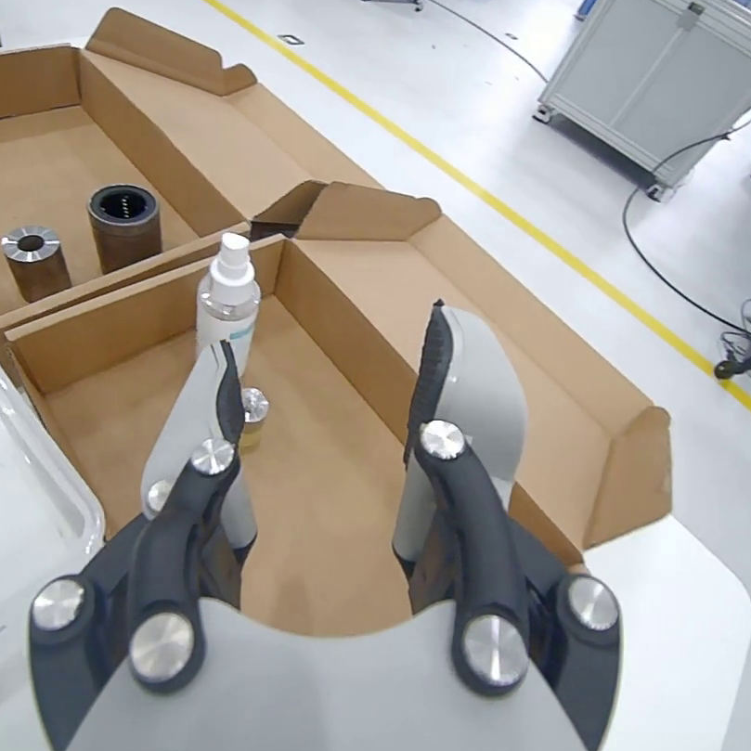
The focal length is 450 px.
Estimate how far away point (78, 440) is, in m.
0.30
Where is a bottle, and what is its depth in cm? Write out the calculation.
Location: (229, 294)
Endpoints: (196, 295), (258, 309)
Size in pixels = sqrt((258 - 196)^2 + (309 - 295)^2) = 64 px
Real size: about 4.0 cm
Depth = focal length * real size / size in pixels = 450 * 4.0 / 64 = 28.1 cm
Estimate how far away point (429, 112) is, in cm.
223.2
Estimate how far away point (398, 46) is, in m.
2.72
